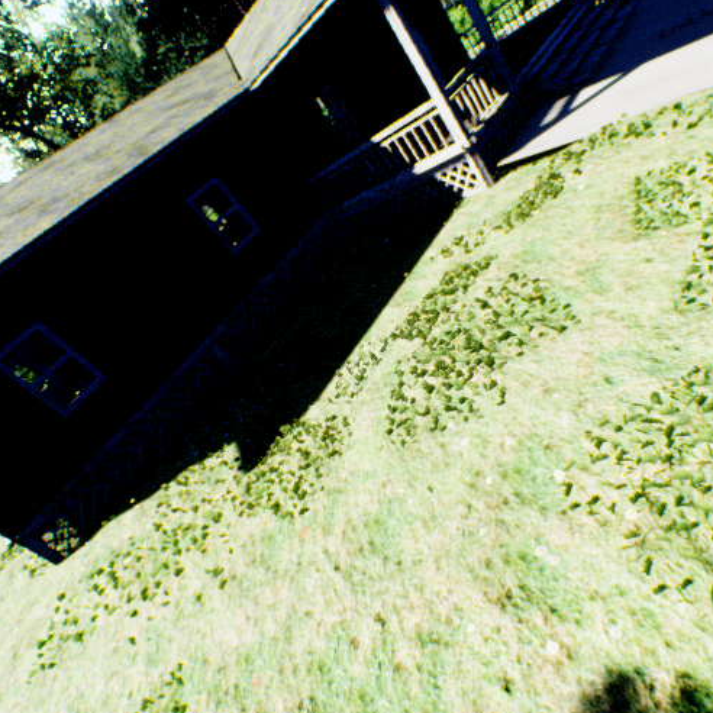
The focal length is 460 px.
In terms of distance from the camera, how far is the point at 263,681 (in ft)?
12.7

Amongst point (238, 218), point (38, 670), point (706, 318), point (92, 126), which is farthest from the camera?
point (92, 126)

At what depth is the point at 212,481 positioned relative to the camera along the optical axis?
720cm

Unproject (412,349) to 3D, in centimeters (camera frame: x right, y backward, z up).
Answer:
(77, -623, 9)

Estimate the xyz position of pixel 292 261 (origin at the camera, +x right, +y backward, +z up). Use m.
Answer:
(-1.69, -12.37, 2.54)

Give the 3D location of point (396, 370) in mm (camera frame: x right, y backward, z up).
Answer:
(515, -5826, -168)

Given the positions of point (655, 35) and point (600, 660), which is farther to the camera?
point (655, 35)

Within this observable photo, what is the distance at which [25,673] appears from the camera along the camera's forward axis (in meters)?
6.42

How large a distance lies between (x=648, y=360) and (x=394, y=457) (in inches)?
98.2

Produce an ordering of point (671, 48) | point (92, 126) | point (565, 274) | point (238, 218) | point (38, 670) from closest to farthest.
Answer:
point (565, 274) < point (38, 670) < point (671, 48) < point (238, 218) < point (92, 126)

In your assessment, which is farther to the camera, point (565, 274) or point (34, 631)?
point (34, 631)

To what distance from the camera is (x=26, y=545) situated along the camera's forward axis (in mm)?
8648

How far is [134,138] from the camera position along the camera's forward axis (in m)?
10.9

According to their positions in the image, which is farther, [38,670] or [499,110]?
[499,110]

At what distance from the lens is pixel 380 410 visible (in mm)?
5610

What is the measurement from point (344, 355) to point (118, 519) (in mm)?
5001

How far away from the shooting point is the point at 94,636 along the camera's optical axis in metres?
5.99

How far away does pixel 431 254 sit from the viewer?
29.0ft

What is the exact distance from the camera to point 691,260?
4.20 m

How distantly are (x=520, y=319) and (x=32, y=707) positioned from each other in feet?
24.2

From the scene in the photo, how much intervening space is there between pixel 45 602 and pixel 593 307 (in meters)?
9.28

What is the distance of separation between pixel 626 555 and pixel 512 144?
957 centimetres

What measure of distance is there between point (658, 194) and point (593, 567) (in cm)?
439
